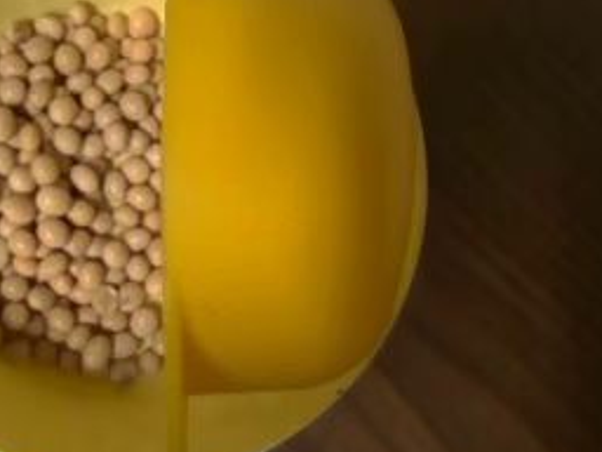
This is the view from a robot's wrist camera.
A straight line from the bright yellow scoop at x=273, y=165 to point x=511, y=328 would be 20 centimetres long.
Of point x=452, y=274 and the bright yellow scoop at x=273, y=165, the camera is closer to the bright yellow scoop at x=273, y=165.
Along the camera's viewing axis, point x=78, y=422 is 16 centimetres out.
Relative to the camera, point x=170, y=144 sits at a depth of 8 centimetres.
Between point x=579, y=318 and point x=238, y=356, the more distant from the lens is point x=579, y=318.
